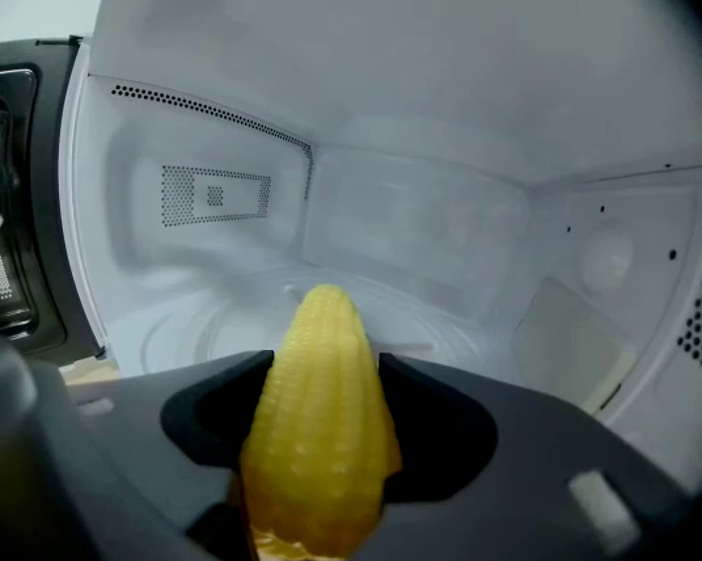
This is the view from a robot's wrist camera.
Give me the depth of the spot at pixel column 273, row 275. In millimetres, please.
About 237 mm.

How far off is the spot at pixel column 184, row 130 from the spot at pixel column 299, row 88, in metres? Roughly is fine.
About 0.10 m.

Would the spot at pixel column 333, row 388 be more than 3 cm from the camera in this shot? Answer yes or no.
Yes.

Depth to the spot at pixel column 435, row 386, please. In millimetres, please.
About 64 mm.

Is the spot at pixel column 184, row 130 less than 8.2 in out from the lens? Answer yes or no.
Yes.

